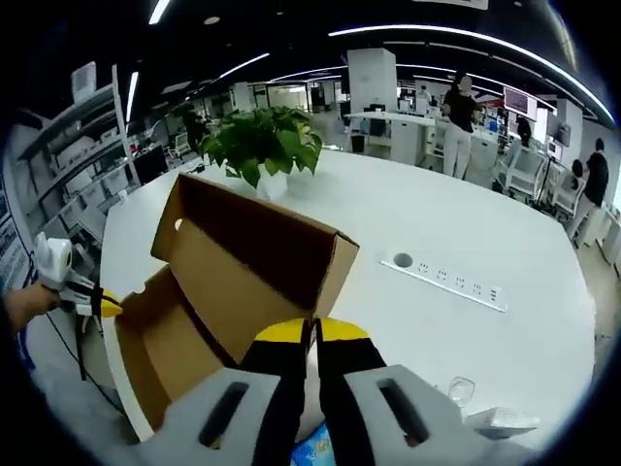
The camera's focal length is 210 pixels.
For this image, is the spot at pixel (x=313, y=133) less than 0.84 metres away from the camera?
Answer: Yes
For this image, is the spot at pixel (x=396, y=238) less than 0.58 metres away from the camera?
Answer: Yes
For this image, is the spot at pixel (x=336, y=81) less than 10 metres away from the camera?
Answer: Yes
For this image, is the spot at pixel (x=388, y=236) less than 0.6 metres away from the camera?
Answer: Yes
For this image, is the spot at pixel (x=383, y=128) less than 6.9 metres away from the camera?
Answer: Yes
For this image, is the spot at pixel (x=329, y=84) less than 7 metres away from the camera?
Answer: Yes
